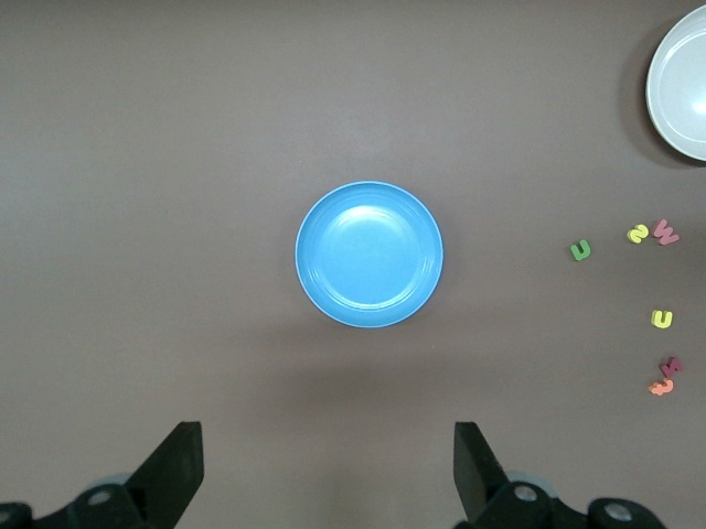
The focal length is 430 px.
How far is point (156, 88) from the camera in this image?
1.891 ft

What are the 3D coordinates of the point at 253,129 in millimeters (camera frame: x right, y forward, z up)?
(-141, 580, 191)

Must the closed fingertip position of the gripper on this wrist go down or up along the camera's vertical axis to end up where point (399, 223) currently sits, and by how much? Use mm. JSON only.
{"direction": "up", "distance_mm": 125}

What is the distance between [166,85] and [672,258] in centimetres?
73.7

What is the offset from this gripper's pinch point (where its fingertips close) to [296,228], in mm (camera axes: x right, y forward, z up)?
(-74, 432, 119)

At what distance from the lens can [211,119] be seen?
58.0 cm

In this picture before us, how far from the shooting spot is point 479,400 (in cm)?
61.9

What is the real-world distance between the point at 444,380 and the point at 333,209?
0.29 metres

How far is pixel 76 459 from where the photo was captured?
0.64m

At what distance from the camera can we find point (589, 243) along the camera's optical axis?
590 millimetres

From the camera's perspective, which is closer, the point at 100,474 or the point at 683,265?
the point at 683,265

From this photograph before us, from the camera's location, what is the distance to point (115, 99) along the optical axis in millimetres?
579

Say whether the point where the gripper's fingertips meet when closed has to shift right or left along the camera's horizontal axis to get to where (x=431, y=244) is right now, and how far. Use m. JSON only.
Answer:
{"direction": "right", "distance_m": 0.112}

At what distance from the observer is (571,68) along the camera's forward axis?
562mm

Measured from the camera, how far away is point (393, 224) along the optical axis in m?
0.58

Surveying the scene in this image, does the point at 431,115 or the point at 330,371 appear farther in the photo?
the point at 330,371

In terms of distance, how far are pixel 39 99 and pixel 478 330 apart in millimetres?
688

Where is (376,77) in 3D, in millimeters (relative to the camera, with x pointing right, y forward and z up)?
(27, 569, 256)

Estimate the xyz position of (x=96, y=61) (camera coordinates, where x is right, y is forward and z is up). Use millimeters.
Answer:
(-352, 573, 282)

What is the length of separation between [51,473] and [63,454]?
3.7cm

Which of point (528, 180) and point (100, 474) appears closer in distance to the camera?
point (528, 180)

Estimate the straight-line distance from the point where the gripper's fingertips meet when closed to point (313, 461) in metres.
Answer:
0.53

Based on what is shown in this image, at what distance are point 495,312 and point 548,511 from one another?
1.733 ft

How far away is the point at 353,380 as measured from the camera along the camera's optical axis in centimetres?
62.0

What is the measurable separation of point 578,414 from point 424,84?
519mm
